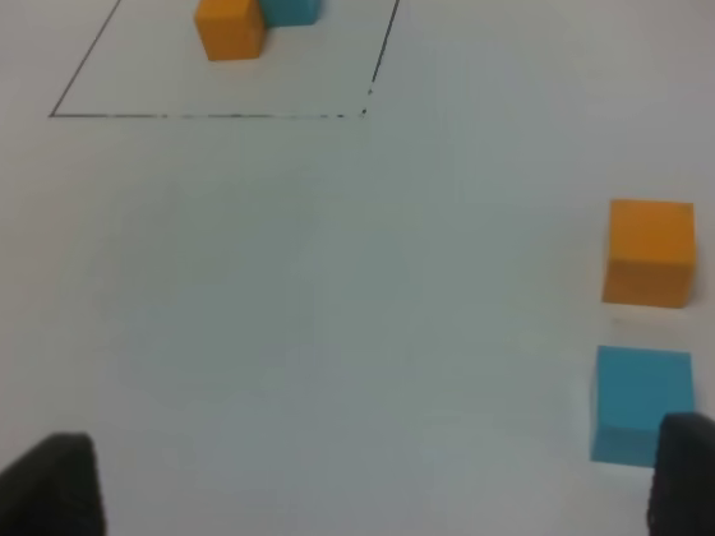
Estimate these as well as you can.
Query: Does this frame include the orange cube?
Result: yes
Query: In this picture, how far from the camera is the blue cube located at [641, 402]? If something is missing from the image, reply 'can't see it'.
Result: About 13.1 inches from the camera.
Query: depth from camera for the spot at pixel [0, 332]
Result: I'd estimate 17.1 inches.
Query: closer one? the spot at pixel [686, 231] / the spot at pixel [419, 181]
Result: The spot at pixel [686, 231] sits closer.
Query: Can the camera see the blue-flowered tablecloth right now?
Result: no
